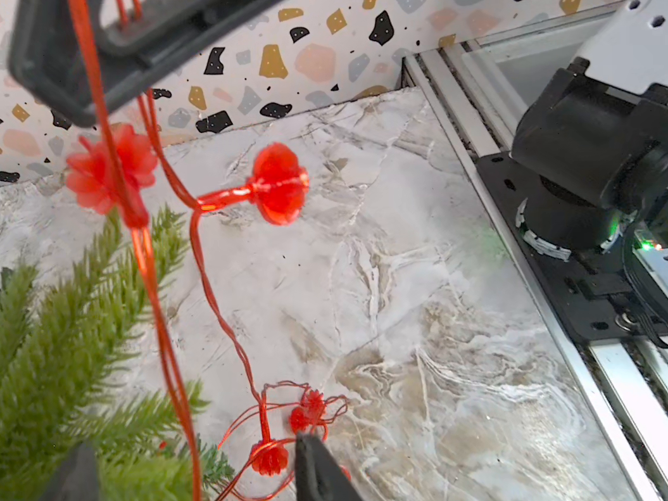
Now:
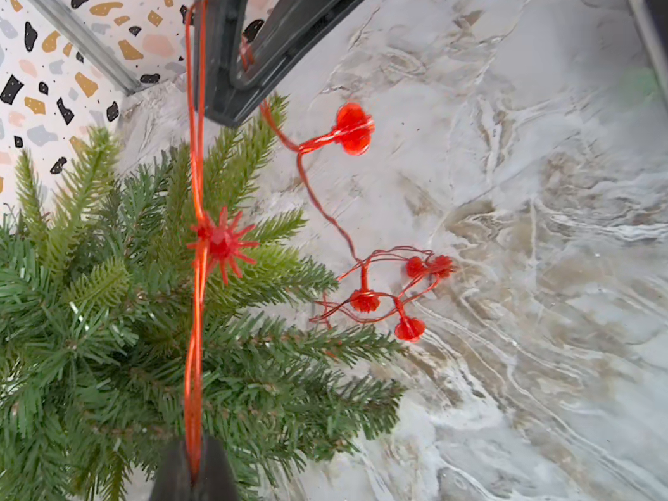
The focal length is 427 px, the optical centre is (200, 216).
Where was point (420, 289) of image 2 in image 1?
hidden
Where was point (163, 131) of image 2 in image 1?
[14, 237]
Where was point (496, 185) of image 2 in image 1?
[381, 332]
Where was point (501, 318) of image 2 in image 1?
[407, 497]
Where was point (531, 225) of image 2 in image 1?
[421, 379]
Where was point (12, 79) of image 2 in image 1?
out of view
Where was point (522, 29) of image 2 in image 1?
[384, 179]
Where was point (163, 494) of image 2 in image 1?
on the gripper
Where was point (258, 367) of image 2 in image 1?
out of view
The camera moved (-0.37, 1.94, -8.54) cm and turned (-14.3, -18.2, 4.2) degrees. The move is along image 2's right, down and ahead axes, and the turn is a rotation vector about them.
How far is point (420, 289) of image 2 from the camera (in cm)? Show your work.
Match in image 1: hidden, so can't triangulate
Depth by eye ≈ 40.8 cm
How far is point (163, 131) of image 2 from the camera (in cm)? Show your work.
Match in image 1: (14, 237)
Lens distortion: small
Without the rotation = (14, 237) rotated by (14.3, 18.2, -4.2) degrees = (157, 139)
Shift in y = 139 - 131 = 8 px, too small to triangulate
Depth by eye ≈ 75.0 cm
